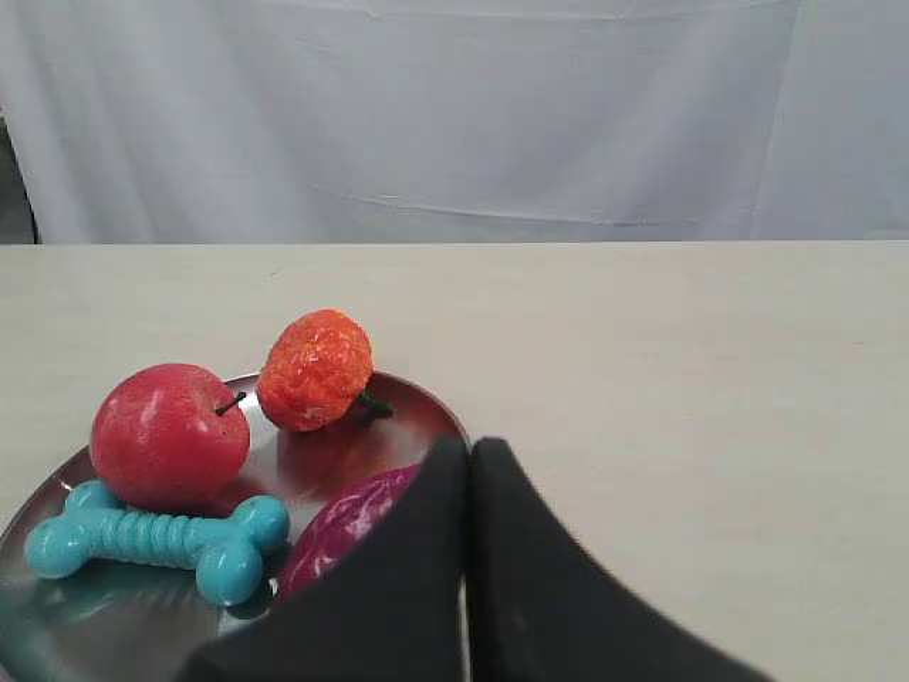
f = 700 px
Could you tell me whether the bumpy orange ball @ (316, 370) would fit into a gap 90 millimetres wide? Yes
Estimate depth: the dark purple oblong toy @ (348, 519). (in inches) Approx. 13.4 inches
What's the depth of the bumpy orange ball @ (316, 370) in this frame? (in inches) Approx. 16.7 inches
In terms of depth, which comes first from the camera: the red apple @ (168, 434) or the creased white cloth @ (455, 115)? The red apple
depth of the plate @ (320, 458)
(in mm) Approx. 436 millimetres
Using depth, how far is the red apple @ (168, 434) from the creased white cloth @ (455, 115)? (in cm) Approx. 67.5 centimetres
